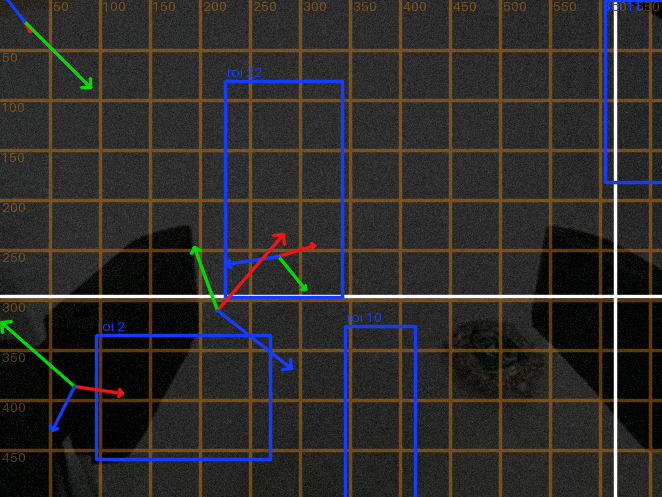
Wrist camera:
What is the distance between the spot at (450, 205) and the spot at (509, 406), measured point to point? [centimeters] 10.1
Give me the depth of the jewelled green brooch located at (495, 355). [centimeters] 17.8
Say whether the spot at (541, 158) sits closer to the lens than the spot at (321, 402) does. No.
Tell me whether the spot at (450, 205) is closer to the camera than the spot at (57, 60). Yes.
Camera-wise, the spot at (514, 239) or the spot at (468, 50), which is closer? spot at (514, 239)
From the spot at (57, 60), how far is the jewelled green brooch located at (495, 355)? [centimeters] 30.2
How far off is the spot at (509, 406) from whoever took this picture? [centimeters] 17.4
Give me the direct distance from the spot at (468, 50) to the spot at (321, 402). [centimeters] 26.4
